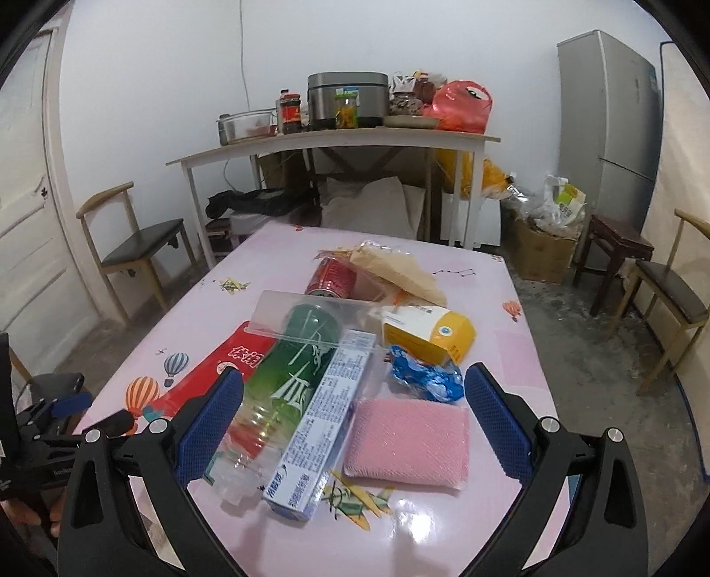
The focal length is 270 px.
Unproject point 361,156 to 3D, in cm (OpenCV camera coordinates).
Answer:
(7.0, -89.5, 163.1)

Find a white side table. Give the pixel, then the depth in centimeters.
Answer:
(332, 142), 72.8 centimeters

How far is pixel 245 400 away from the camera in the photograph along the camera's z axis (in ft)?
0.700

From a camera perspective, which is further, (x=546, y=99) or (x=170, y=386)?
(x=546, y=99)

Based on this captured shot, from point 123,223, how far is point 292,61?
1.753 m

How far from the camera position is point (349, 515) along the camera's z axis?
0.575 feet

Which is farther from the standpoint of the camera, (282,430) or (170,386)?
(170,386)

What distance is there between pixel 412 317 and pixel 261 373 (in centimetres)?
19.7

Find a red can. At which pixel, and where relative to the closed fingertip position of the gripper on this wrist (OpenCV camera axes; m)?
[329, 277], offset (-0.030, -0.057, 0.240)

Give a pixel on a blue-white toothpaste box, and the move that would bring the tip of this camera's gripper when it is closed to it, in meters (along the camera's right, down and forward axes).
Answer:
(323, 420), offset (-0.025, 0.071, 0.083)

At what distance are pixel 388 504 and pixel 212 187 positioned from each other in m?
1.816

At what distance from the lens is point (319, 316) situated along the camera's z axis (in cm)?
29.3

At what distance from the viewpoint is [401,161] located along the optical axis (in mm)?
1573

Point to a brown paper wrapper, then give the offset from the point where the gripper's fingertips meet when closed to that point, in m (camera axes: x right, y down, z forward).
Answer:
(400, 270), offset (0.063, -0.065, 0.223)

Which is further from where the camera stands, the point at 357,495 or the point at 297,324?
the point at 297,324

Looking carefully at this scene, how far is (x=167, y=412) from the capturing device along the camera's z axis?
0.766 feet

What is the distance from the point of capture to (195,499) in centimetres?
17.4

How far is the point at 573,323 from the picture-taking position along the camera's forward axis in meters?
0.968

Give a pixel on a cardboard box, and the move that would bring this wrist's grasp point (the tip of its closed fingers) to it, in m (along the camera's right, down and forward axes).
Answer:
(542, 253), offset (1.007, -0.247, 1.051)

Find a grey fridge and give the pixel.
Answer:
[608,116]

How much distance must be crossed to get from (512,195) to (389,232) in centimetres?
90.2

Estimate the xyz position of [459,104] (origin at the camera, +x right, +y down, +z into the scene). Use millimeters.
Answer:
(366, -639, 715)

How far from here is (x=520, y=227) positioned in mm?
1305
